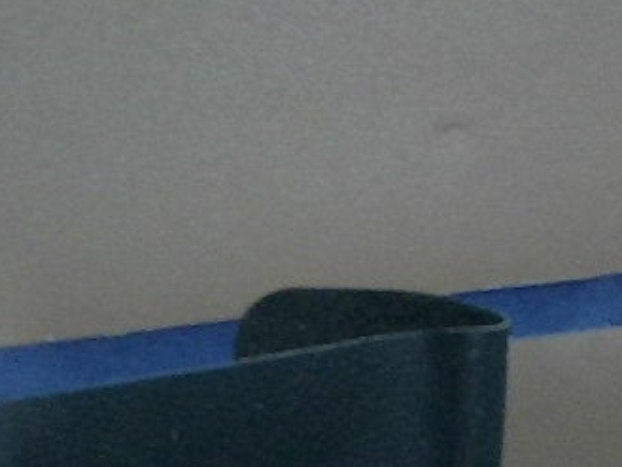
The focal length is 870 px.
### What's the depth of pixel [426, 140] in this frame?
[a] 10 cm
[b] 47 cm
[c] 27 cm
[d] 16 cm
[d]

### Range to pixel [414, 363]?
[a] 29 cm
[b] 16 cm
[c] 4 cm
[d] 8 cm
[b]

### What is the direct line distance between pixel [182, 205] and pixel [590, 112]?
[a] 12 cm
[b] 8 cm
[b]

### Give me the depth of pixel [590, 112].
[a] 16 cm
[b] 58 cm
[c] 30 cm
[a]

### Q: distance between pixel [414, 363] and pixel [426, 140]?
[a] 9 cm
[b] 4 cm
[b]

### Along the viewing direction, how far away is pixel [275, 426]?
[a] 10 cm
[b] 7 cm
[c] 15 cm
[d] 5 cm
[c]

